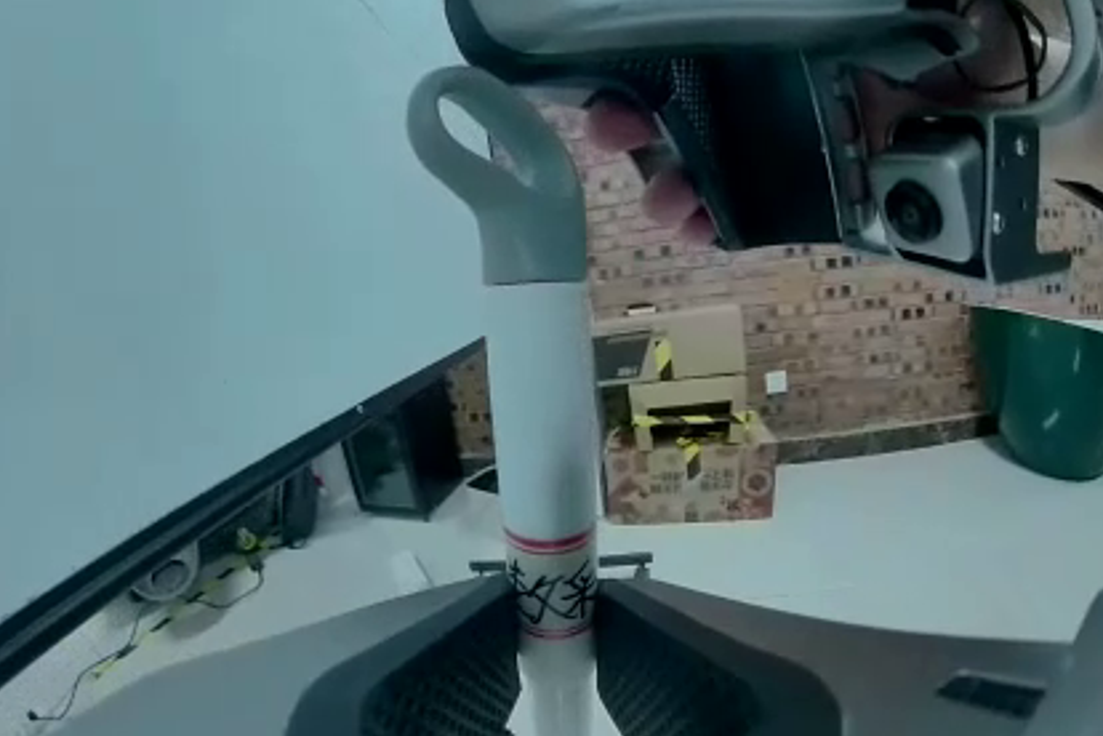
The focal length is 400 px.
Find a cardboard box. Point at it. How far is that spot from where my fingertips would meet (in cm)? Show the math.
Where the fingertips would meet: at (577, 546), depth ≈ 11.0 cm
Cardboard box: at (699, 342), depth ≈ 132.4 cm
Ahead = object depth − fingertip depth = 132.4 − 11.0 = 121.4 cm
Right of the fingertips ≈ 50.4 cm
Down from the fingertips ≈ -12.0 cm
Distance = √(ahead² + right² + down²) = √(121.4² + 50.4² + (-12.0)²) = 132.0 cm
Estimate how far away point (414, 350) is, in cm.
44.1
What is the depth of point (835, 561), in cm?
102.2
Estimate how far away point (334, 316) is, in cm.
30.4
